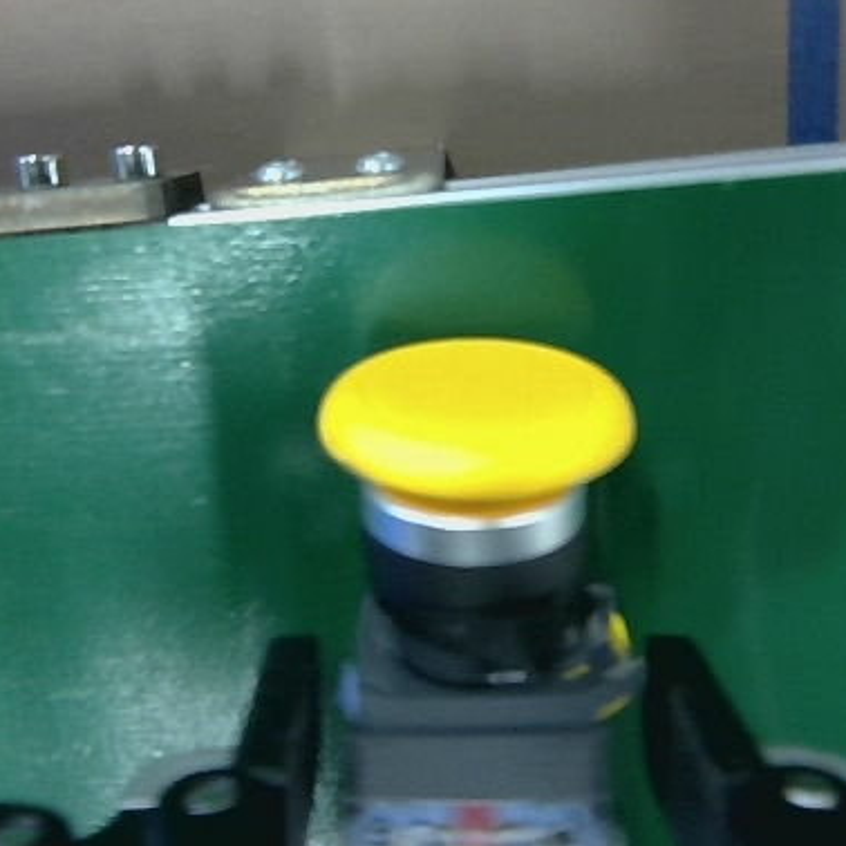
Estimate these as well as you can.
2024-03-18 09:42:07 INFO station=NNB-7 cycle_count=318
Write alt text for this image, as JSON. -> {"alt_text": "A yellow mushroom push button between black gripper fingers over a green surface"}
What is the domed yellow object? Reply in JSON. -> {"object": "mushroom-head push button"}
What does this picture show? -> A yellow mushroom-head push button on a dark body sits between two black gripper fingers, above a green surface.
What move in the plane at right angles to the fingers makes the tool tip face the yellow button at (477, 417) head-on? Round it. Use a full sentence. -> Depth aside, aligning with the yellow button at (477, 417) needs a move of 0.00 m to the left and 0.05 m up.
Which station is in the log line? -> NNB-7
